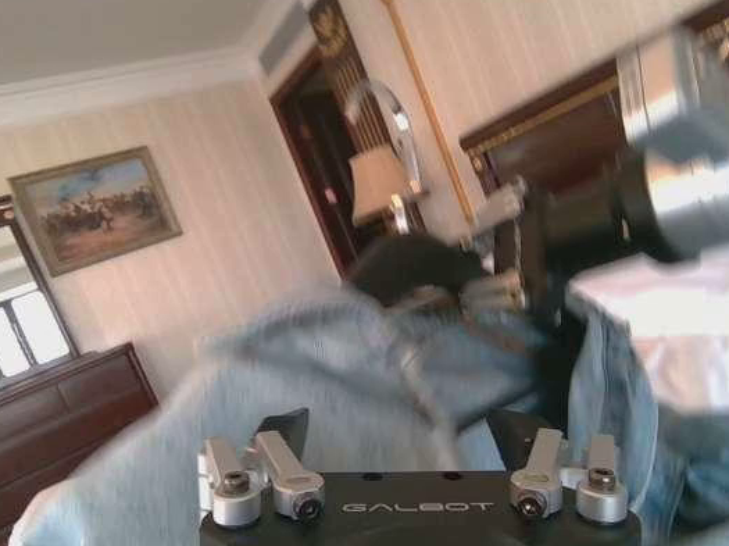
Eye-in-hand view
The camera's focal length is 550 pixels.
the spot at pixel <110, 81> z distance from camera ... 3.55 m
estimated depth of the spot at pixel <47, 329> ... 3.19 m
camera proximity the spot at pixel <365, 6> vs the spot at pixel <131, 274> ... The spot at pixel <365, 6>
